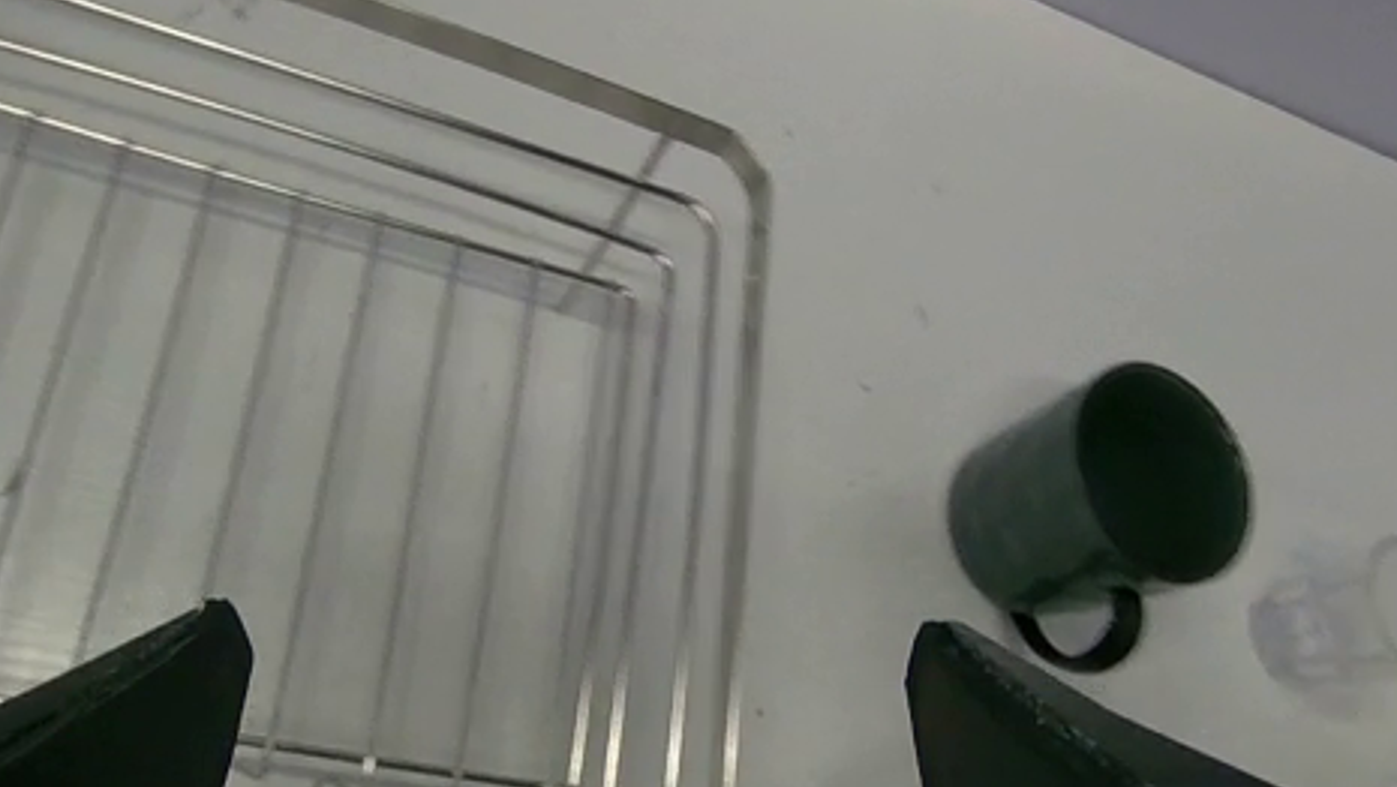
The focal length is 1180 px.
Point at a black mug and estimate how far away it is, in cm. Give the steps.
Location: (1161, 521)
Opposite edges: (995, 602), (1213, 409)
Apparent size = √((1213 - 995)² + (602 - 409)²) = 291 px
Physical size ≈ 11.7 cm
Depth = focal length × physical size / apparent size = 1180 × 11.7 / 291 = 47.4 cm
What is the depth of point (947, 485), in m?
0.522
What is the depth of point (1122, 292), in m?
0.599
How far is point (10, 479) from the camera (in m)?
0.381
